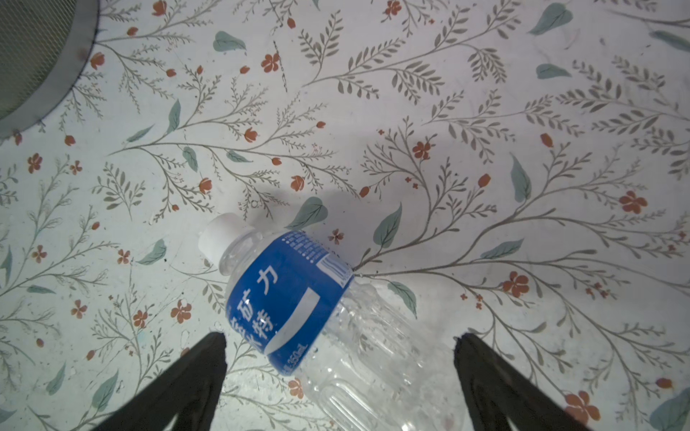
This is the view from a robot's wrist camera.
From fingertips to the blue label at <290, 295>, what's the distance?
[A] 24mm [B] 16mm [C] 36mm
C
